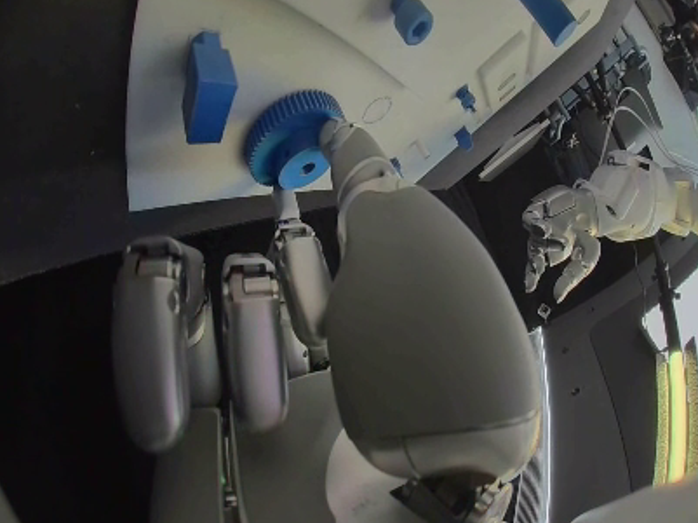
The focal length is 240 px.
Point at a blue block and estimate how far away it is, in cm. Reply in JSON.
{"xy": [208, 86], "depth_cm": 5.4}
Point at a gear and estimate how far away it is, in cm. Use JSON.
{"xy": [293, 143], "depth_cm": 11.7}
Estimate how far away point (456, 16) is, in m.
0.104
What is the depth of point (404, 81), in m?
0.142
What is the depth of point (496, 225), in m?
2.100
